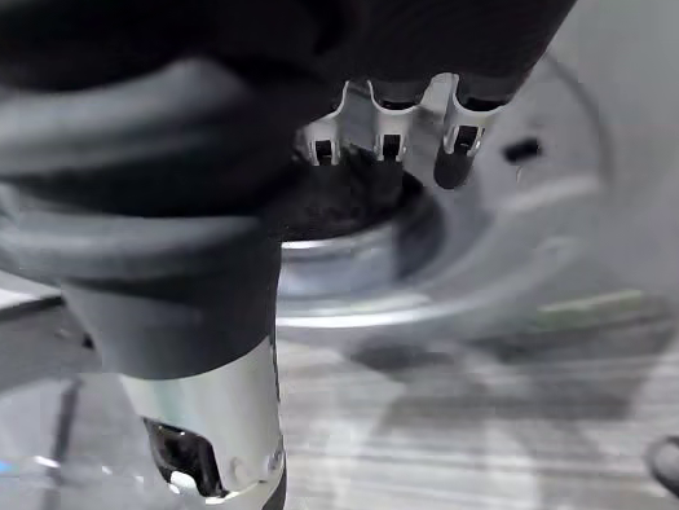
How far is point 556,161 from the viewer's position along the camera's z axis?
7.29 inches

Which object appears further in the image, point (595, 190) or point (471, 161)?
point (595, 190)

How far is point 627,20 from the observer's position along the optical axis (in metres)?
0.12

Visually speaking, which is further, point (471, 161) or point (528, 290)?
point (528, 290)

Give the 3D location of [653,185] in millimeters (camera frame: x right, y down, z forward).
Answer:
(160, -35, 202)

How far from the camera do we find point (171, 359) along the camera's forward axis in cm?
6.2

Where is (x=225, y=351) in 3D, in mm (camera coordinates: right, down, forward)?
(-19, 16, 65)

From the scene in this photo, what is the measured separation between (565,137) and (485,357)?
0.47m

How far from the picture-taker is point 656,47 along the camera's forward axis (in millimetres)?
132

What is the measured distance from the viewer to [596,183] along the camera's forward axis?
199 mm

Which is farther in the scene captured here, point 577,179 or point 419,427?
point 419,427

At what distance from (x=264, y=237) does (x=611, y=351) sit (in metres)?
0.59

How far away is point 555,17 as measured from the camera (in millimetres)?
65

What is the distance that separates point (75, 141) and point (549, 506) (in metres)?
0.64

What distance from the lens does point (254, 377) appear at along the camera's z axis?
0.07 m

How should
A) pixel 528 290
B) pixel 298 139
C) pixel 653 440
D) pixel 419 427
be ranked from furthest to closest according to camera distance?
pixel 419 427 > pixel 653 440 > pixel 528 290 > pixel 298 139

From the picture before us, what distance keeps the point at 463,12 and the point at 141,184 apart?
5.2cm

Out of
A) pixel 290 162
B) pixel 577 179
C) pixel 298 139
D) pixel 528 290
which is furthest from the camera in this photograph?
pixel 528 290

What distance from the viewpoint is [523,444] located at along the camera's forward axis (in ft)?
1.73

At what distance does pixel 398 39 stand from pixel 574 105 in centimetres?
12.3

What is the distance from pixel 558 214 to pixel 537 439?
1.414 ft

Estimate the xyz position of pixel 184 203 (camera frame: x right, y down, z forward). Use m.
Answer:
(-0.021, -0.007, 0.054)

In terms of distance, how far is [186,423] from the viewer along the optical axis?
0.07 metres
